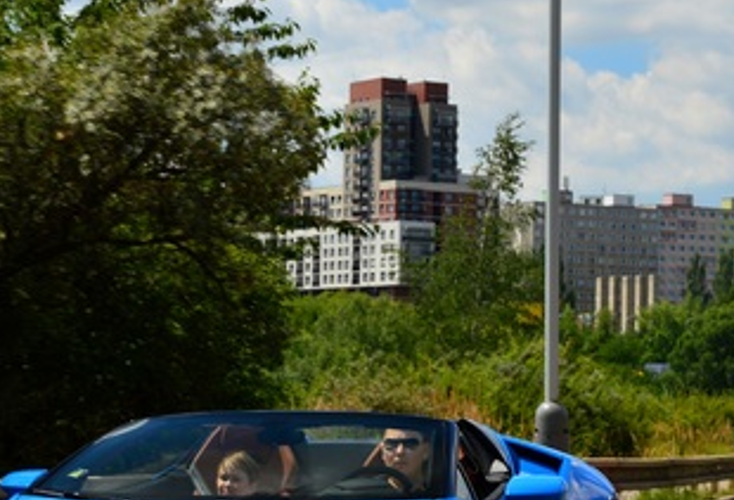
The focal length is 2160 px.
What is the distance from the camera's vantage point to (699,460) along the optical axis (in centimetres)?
2917

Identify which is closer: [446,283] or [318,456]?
[318,456]

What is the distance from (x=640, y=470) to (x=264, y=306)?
6970 millimetres

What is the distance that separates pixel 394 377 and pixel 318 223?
8.71 m

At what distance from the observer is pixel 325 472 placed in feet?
26.1

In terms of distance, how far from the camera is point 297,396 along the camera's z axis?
27.0 meters

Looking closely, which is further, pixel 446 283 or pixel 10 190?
pixel 446 283

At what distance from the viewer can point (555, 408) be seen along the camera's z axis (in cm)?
2223

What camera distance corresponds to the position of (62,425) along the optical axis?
2077 cm

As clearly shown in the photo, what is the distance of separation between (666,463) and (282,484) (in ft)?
65.6

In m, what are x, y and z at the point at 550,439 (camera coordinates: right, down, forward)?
(1.87, 1.93, 22.08)

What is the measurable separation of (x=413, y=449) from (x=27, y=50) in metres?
11.3

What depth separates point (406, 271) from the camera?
6370cm

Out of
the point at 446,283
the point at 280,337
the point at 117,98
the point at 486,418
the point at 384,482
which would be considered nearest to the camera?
the point at 384,482

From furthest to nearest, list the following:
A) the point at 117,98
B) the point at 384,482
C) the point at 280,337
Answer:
the point at 280,337 → the point at 117,98 → the point at 384,482

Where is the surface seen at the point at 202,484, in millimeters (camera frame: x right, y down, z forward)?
(-610, 868, 7988)

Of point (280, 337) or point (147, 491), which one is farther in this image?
point (280, 337)

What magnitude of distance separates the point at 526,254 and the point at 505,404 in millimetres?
32144

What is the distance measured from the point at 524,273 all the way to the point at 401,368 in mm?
28784

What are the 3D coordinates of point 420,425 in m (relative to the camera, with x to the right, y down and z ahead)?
(0.21, 0.68, 8.34)

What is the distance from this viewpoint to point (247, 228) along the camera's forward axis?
1990 centimetres

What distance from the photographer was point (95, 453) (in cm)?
820

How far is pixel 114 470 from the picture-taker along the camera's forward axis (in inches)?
319
